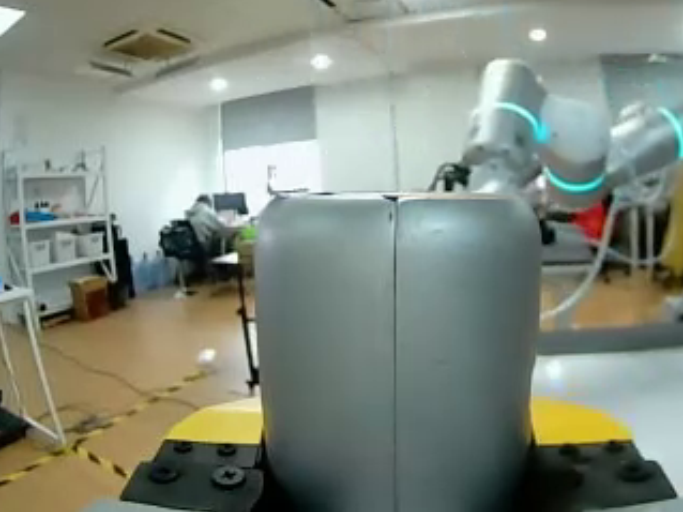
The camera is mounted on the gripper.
Under 0.04 metres from the camera, the probe at x=399, y=405? no
How far does the camera sit from the spot at x=300, y=290? Reply in plain English. Roughly 0.07 metres.
The spot at x=549, y=63 — depth? Reply in plain English. Looks like 4.40 metres.
